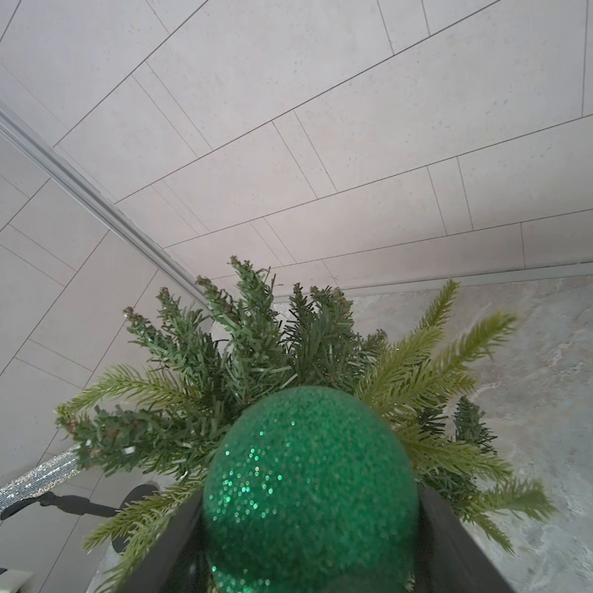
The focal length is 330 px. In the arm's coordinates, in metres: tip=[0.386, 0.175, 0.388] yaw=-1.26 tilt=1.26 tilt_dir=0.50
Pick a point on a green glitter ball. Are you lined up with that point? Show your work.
Green glitter ball: pixel (309, 497)
Going straight down, the gripper lands at: (311, 503)
Offset right in the image ~ 0.015 m
Offset up in the image ~ -0.007 m
Image right, in the arm's axes = (cos(yaw), sin(yaw)) = (cos(-1.26), sin(-1.26)) = (0.306, -0.952)
Image up, in the arm's axes = (-sin(yaw), cos(yaw)) = (0.952, 0.306)
Move = offset right * image right + offset up * image up = 0.015 * (0.306, -0.952) + (-0.007) * (0.952, 0.306) = (-0.002, -0.016) m
Target = tip + move = (0.386, 0.175) + (-0.002, -0.016) = (0.384, 0.159) m
Length of the move = sqrt((-0.002)**2 + (-0.016)**2) = 0.016 m
Lined up (within 0.02 m)? 0.016 < 0.02, so yes
